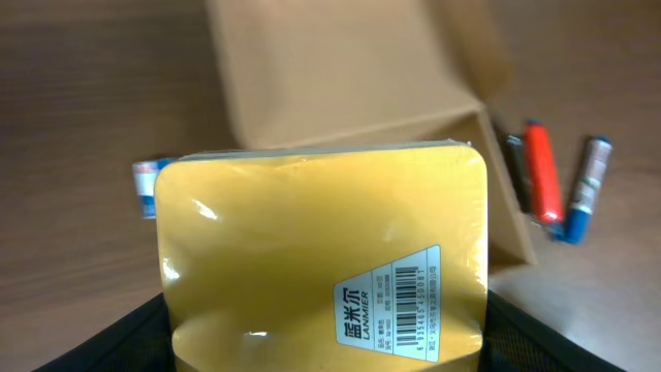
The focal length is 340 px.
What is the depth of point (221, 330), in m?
0.08
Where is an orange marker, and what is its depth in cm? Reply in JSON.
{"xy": [547, 197], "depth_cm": 34.9}
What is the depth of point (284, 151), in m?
0.08
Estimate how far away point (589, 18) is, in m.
0.45
